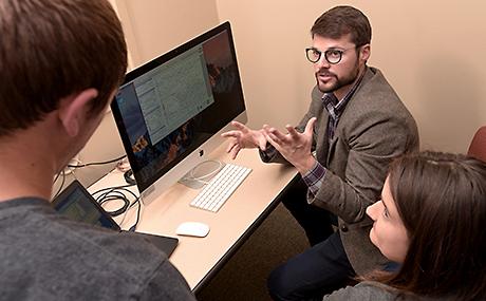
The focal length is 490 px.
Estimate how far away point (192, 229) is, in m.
1.462
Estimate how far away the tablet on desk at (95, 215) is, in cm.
139.6
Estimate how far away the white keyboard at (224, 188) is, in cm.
165.8
